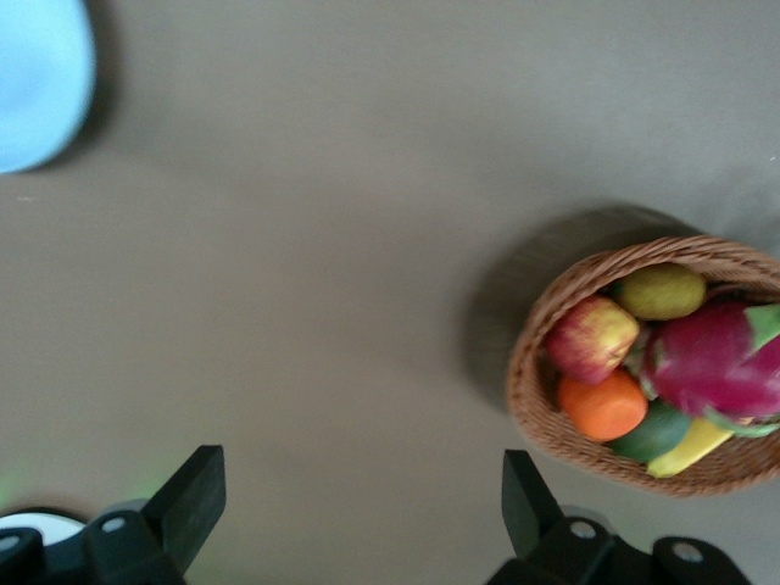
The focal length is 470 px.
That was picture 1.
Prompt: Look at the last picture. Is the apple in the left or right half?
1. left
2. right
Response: 2

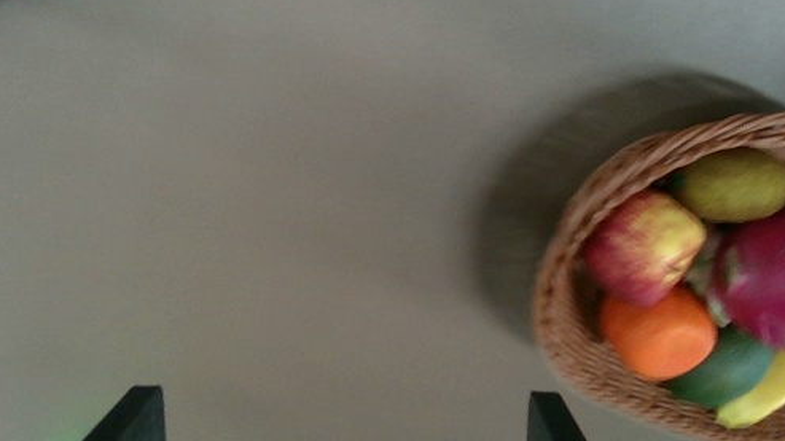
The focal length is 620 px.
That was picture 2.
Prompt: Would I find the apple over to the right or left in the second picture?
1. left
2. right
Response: 2

